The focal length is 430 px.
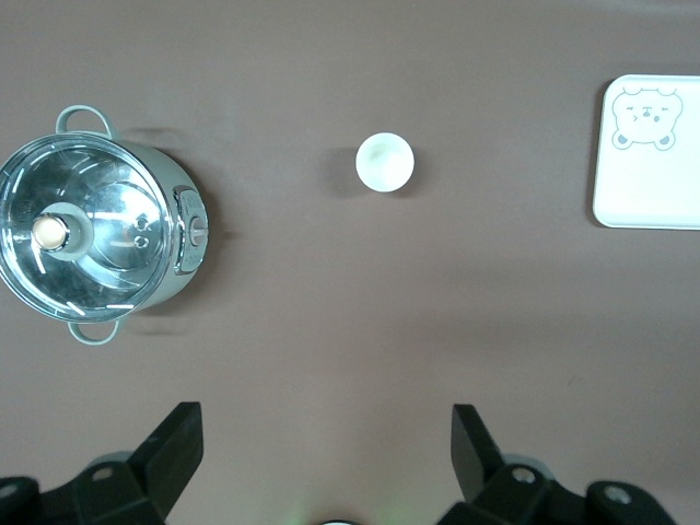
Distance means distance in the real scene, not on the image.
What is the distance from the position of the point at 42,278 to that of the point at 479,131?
64.3 cm

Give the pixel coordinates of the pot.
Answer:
(109, 235)

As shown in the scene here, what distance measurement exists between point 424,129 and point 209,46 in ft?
1.14

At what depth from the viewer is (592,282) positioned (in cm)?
66.2

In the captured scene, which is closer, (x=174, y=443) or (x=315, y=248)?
(x=174, y=443)

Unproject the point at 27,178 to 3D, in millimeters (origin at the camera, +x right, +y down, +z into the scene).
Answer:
(-418, -114, 540)

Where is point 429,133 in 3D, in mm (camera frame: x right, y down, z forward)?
(114, -201, 639)

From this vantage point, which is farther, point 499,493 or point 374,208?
point 374,208

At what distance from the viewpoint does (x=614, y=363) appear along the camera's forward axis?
2.223 feet

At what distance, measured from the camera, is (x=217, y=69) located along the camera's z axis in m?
0.63

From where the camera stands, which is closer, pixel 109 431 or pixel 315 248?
pixel 315 248

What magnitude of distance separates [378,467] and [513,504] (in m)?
0.68

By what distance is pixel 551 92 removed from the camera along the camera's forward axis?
62.7 cm

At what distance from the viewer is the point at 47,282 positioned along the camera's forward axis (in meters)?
0.55

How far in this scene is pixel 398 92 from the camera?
24.90 inches

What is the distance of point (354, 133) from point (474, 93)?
0.19 metres

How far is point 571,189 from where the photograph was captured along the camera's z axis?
64.4 cm

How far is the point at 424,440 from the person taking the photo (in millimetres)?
701
